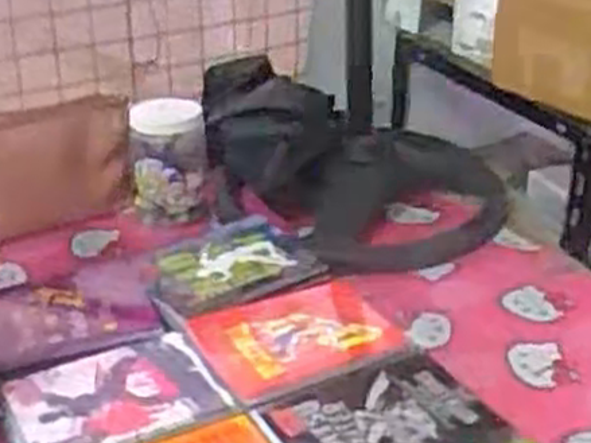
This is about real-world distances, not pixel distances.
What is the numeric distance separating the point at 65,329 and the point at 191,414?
19.0 centimetres

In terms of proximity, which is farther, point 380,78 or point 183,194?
point 380,78

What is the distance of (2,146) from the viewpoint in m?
1.330

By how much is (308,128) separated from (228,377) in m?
0.512

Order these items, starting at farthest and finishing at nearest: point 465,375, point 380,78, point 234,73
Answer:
point 380,78, point 234,73, point 465,375

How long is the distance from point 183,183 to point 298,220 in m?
0.172

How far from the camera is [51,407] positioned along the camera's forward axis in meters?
0.994

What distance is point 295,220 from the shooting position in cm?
145.4

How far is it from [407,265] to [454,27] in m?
0.406

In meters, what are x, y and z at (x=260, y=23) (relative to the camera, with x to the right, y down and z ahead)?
(-0.053, -0.302, 1.571)

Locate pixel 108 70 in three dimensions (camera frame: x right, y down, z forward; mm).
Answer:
(-259, -209, 1433)

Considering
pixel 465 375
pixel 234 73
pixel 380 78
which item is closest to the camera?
pixel 465 375

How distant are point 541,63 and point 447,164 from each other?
29.7 centimetres

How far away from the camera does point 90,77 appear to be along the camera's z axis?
143.4cm

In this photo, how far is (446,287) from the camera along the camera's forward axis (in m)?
1.255

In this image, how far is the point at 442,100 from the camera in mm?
1652

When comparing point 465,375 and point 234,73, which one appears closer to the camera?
point 465,375

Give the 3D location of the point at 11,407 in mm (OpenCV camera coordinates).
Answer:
(-272, 178, 1001)

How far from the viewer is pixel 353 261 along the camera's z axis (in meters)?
1.325

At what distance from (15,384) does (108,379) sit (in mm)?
90

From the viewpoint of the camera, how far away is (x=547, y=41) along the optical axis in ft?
4.227

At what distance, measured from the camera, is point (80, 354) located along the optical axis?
3.539 ft
